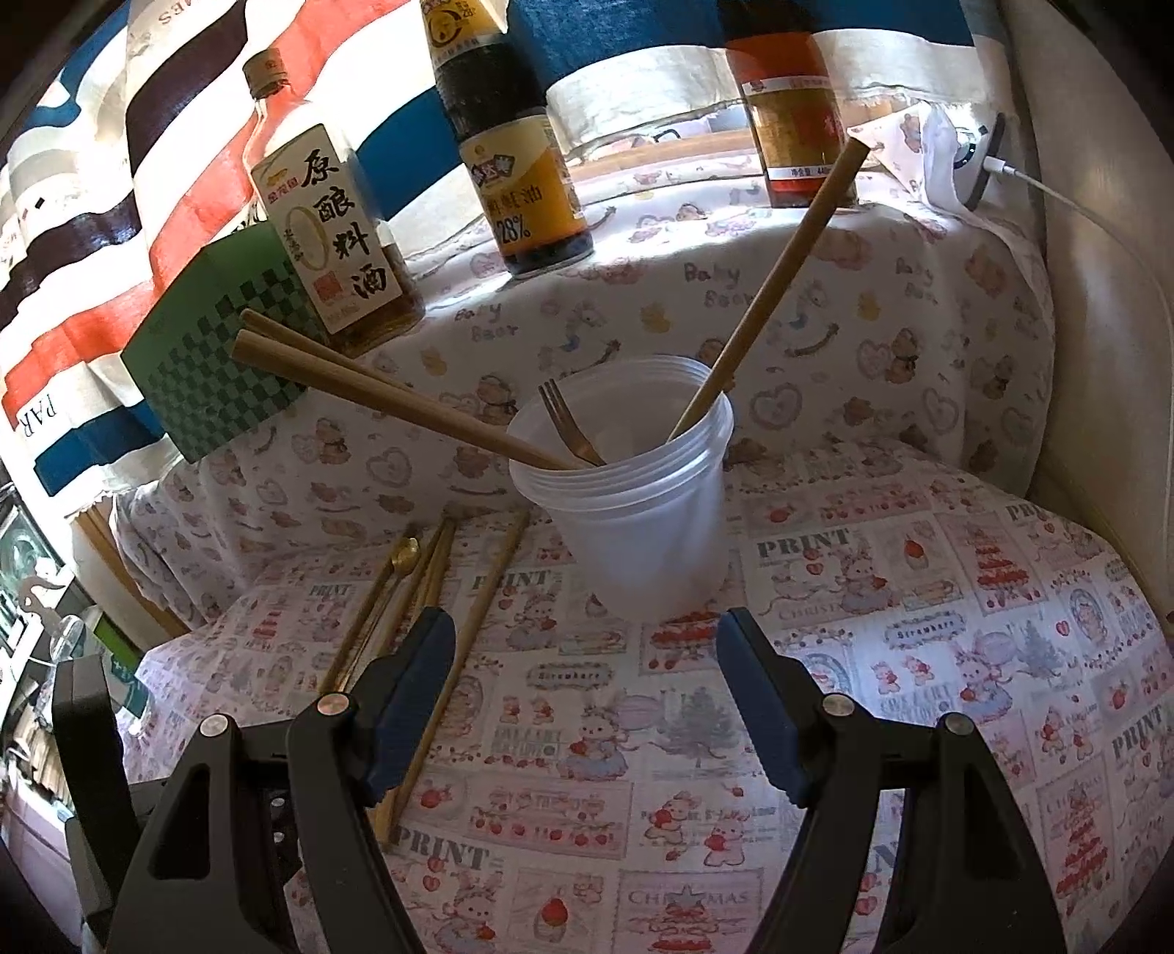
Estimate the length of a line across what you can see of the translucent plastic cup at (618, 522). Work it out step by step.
True size ≈ 12.8 cm
Endpoints: (615, 614), (624, 360)
Apparent size = √((624 - 615)² + (614 - 360)²) = 254 px
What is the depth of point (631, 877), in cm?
12.5
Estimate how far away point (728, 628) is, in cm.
10.2
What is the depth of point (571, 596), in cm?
25.0
